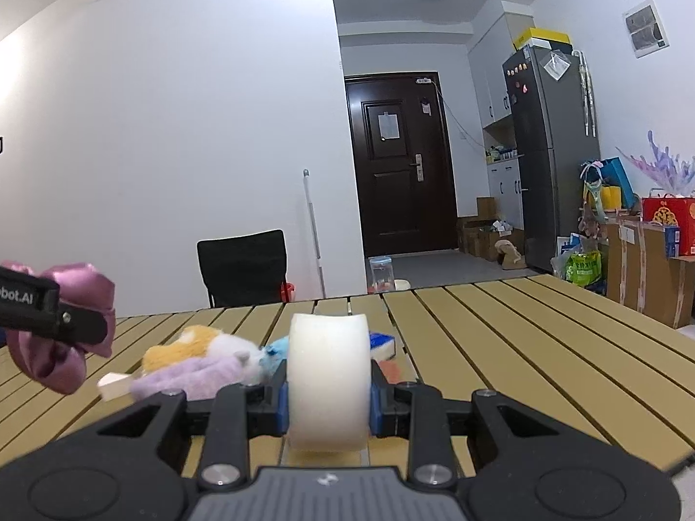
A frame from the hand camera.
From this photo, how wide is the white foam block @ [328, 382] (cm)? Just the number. 2.7
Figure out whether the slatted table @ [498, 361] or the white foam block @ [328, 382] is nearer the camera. white foam block
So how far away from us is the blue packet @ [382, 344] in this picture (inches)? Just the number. 14.6
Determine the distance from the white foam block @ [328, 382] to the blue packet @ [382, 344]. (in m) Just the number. 0.265
